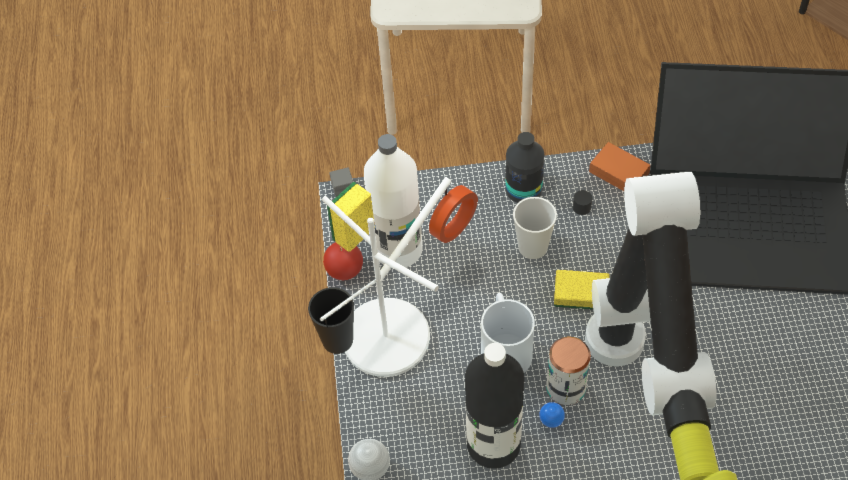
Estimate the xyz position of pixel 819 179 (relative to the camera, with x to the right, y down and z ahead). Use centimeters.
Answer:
(72.3, -11.1, 229.1)

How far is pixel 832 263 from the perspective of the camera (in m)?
2.195

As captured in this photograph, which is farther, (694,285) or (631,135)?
(631,135)

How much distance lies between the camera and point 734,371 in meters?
2.100

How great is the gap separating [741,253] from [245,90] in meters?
1.892

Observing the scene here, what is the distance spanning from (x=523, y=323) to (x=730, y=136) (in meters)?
0.535

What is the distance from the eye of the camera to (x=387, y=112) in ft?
11.480

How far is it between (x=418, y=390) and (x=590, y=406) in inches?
11.31

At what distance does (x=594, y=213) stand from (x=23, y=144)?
198.8 centimetres

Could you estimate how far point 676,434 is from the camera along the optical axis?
1.633 meters

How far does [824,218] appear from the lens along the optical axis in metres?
2.248

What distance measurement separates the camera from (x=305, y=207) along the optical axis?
3.448m

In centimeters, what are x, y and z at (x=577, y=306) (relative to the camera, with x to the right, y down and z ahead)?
(26.6, 11.5, 217.5)

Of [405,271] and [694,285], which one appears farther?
[694,285]

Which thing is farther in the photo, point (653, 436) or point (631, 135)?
point (631, 135)

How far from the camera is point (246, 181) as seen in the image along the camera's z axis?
3.506 metres

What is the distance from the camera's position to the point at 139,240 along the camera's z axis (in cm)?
341.0
